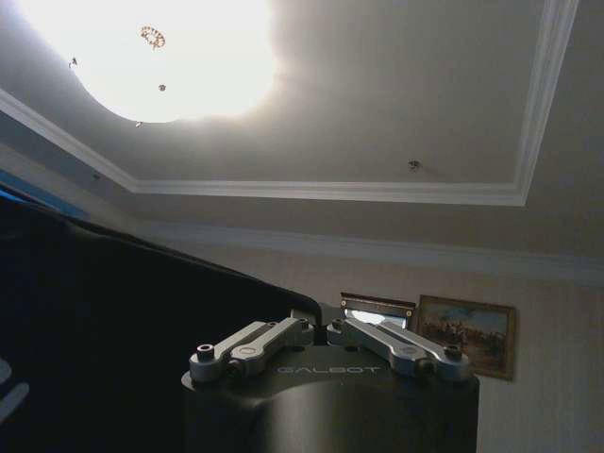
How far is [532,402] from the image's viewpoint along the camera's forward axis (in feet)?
9.136

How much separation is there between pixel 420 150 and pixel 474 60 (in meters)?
0.765

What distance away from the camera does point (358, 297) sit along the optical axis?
3.562 meters

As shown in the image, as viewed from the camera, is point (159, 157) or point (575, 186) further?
point (159, 157)

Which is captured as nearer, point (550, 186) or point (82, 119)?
point (550, 186)

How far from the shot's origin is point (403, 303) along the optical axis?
3.389 m

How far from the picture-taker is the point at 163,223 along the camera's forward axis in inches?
201.52

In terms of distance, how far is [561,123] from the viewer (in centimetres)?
174.8

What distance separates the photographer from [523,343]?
9.702 ft

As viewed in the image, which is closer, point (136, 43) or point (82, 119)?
point (136, 43)

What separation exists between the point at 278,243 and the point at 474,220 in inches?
83.58

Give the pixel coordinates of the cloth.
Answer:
[93, 330]

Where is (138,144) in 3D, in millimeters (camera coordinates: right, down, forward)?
(-1406, -747, 3242)

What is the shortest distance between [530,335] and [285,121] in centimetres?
257.0

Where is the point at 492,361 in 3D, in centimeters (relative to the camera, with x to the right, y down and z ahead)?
(158.5, 108.1, 299.1)

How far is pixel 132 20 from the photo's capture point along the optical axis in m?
1.910

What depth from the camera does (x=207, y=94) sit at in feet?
7.582

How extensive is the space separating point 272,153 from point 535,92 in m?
1.748
